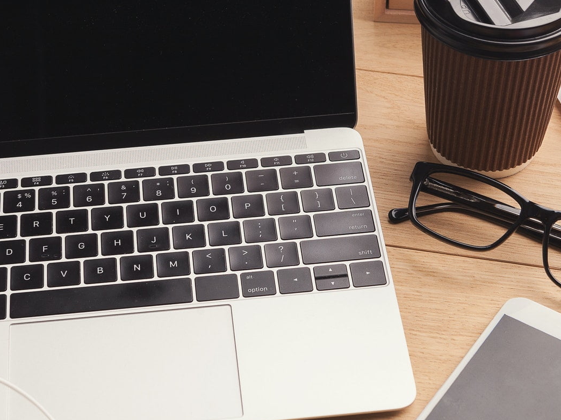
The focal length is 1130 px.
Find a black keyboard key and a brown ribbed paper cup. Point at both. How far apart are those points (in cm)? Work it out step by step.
Black keyboard key: at (98, 299), depth ≈ 57.1 cm
Brown ribbed paper cup: at (496, 46), depth ≈ 55.3 cm
Gap in the image plane ≈ 23.3 cm
Depth gap = 57.1 - 55.3 = 1.8 cm
Distance = √(gap in the image plane² + depth gap²) = √(23.3² + 1.8²) = 23.4 cm
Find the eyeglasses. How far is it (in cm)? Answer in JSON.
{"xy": [558, 234], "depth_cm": 60.2}
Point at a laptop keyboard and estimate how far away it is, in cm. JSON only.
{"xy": [115, 240], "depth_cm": 58.9}
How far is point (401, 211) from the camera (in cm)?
61.6
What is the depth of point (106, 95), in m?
0.616
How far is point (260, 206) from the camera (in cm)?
60.0
